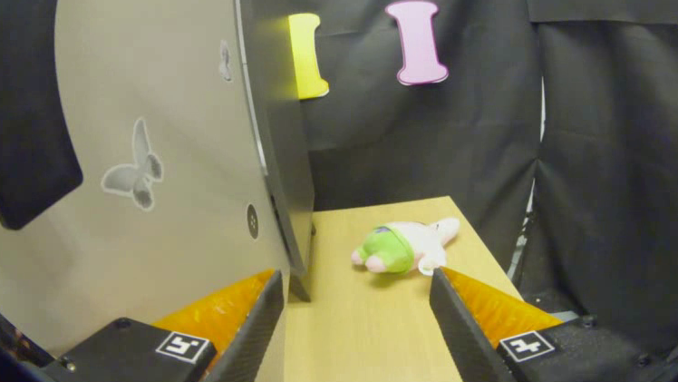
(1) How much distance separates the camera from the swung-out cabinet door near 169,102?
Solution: Its depth is about 16.5 centimetres.
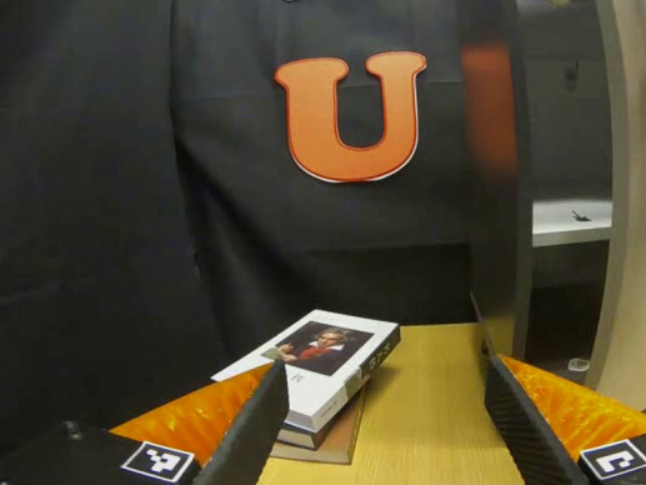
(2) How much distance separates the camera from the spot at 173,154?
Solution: Its depth is about 77.9 centimetres.
